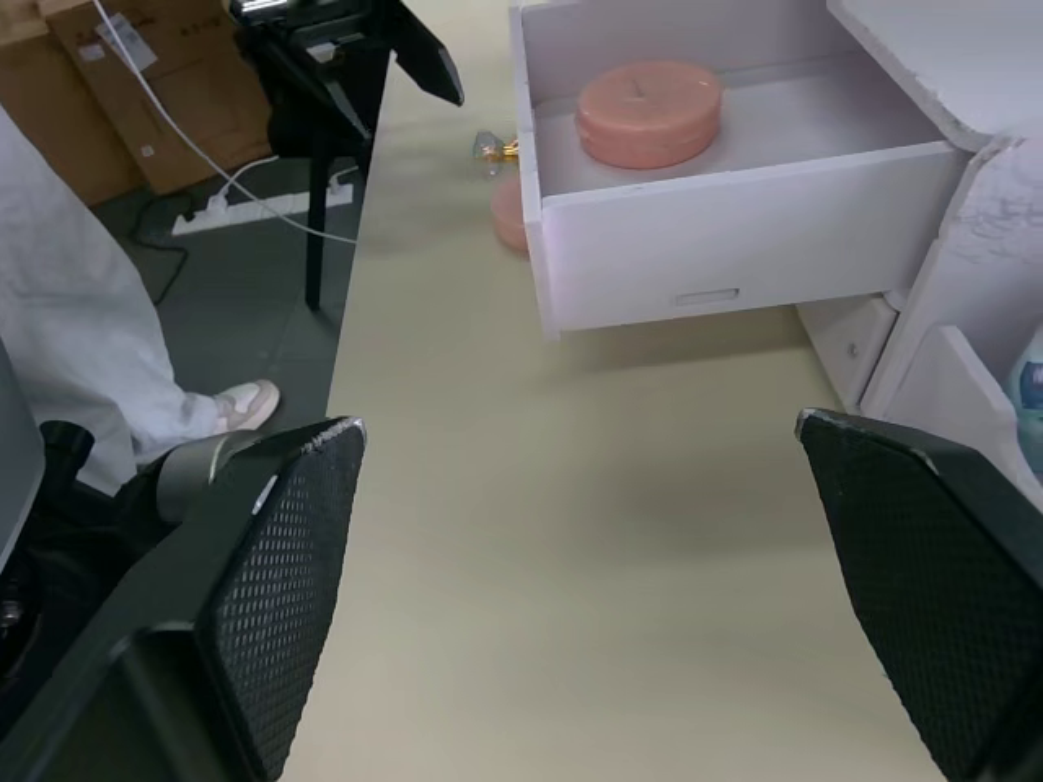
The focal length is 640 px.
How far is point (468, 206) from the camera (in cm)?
36.5
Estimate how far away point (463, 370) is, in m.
0.285
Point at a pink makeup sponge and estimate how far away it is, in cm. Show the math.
Location: (651, 109)
Edges: (576, 115), (719, 115)
Span in pixels = 719 - 576 = 143 px
Real span ≈ 5.3 cm
Depth = focal length · real span / span in pixels = 640 · 5.3 / 143 = 23.7 cm
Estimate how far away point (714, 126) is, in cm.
24.0
